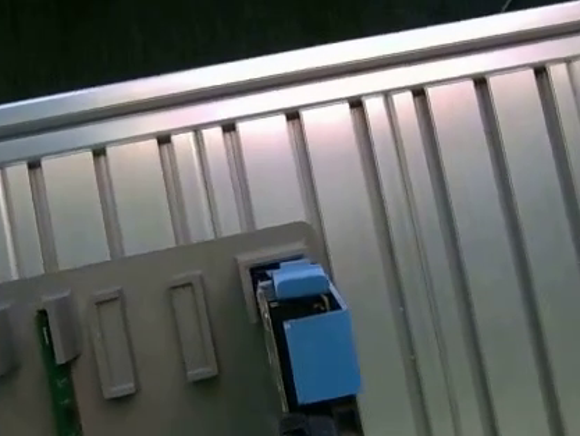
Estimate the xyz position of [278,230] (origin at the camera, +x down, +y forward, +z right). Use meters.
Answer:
(0.007, 0.326, -0.007)

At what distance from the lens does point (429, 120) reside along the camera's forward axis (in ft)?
1.134

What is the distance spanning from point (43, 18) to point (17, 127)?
3.221ft

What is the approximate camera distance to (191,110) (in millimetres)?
332

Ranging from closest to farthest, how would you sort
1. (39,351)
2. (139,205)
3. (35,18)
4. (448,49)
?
(39,351) → (139,205) → (448,49) → (35,18)

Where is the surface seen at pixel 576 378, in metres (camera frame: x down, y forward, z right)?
(0.098, 0.341, 0.175)

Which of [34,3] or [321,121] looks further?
[34,3]

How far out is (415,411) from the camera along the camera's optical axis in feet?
1.100

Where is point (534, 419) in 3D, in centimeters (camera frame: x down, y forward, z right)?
(12.2, 33.8, 14.8)

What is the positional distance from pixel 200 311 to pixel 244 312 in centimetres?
2.5

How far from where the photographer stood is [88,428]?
0.312 m

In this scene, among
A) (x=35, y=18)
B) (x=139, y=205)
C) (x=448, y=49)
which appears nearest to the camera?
(x=139, y=205)

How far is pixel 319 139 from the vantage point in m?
0.337

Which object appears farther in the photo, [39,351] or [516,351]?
[516,351]

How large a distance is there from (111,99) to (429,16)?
3.409ft

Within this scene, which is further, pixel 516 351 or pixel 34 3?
pixel 34 3

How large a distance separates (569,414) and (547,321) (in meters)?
0.058

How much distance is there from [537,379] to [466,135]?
6.09 inches

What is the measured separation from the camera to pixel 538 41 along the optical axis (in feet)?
1.157

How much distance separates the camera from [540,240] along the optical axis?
1.128 feet

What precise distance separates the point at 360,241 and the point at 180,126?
0.130 m

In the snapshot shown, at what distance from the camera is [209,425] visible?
12.46 inches

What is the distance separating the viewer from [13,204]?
12.66 inches
